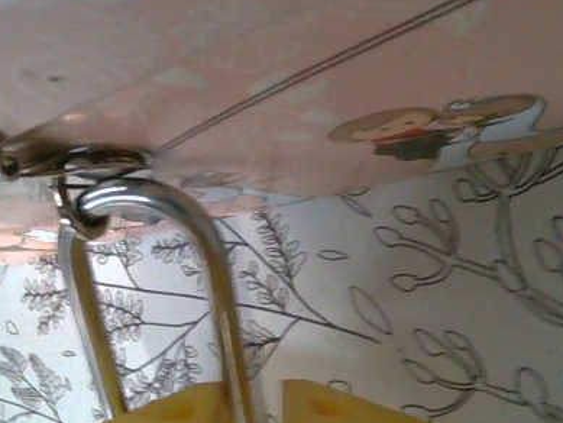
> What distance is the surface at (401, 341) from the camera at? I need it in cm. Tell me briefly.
Around 10.6 centimetres.
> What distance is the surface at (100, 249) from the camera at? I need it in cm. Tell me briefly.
Around 15.3 centimetres.
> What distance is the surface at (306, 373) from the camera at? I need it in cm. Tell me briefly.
Around 11.5 centimetres.
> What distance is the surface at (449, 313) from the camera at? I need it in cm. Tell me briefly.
Around 10.1 centimetres.
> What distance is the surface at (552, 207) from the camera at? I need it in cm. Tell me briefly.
Around 9.5 centimetres.
